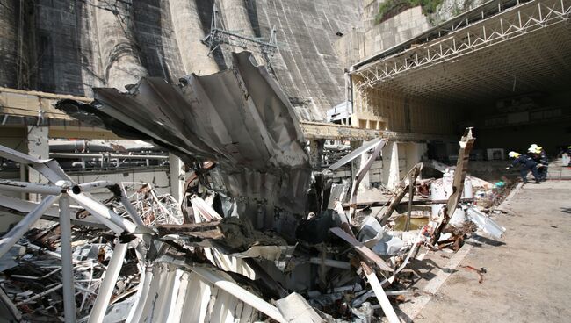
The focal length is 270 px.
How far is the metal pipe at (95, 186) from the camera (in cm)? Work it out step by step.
Opposite edges: (70, 191), (112, 181)
Physical span ≈ 36.8 cm
Apparent span = √((112 − 70)² + (191 − 181)²) = 43 px
Depth = focal length × physical span ÷ apparent span = 270 × 36.8 ÷ 43 = 231.1 cm
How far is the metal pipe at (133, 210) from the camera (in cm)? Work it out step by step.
Opposite edges: (122, 194), (141, 226)
Physical span ≈ 38.9 cm
Apparent span = √((141 − 122)² + (226 − 194)²) = 37 px
Depth = focal length × physical span ÷ apparent span = 270 × 38.9 ÷ 37 = 283.9 cm
